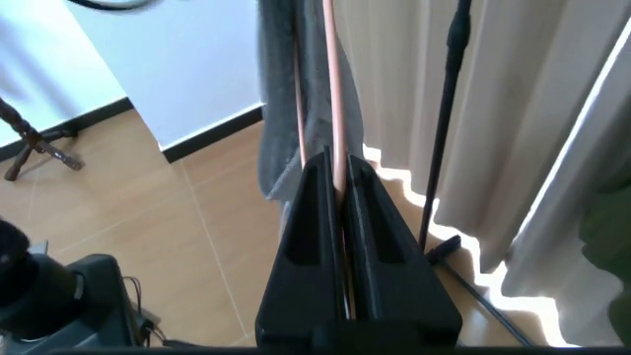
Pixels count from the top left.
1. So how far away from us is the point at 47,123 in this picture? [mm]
2071 mm
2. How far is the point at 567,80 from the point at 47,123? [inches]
105.2 in
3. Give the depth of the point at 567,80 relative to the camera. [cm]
56.1 cm
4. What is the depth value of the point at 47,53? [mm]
1864 mm
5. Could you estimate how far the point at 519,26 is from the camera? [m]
0.589 m
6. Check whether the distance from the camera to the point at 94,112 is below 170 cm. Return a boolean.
false
